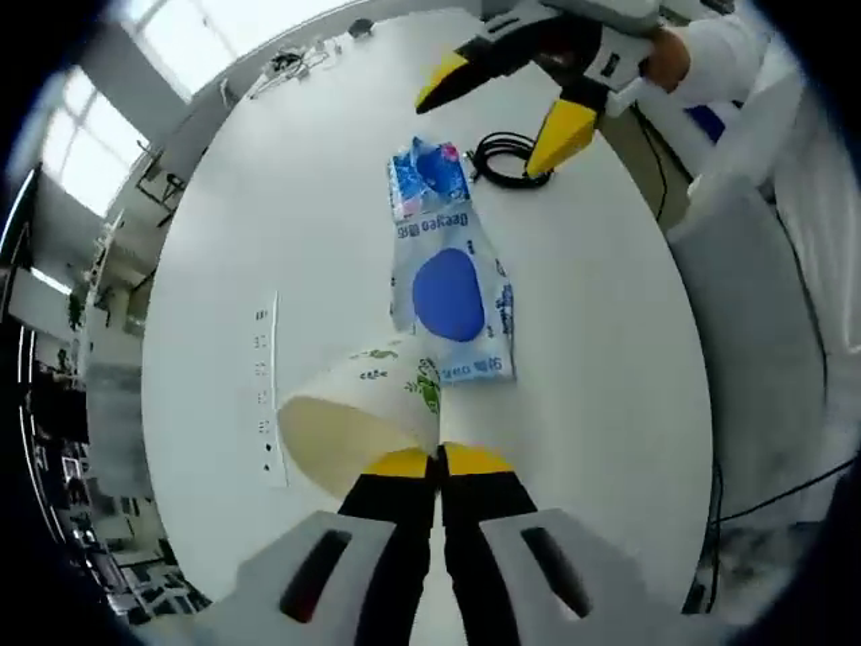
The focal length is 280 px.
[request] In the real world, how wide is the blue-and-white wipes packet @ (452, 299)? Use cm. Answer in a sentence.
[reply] The true width of the blue-and-white wipes packet @ (452, 299) is 12.3 centimetres.
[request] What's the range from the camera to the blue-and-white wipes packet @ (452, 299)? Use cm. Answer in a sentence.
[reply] The camera is separated from the blue-and-white wipes packet @ (452, 299) by 31.2 centimetres.
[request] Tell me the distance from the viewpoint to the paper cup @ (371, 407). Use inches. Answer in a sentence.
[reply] The camera is separated from the paper cup @ (371, 407) by 3.7 inches.
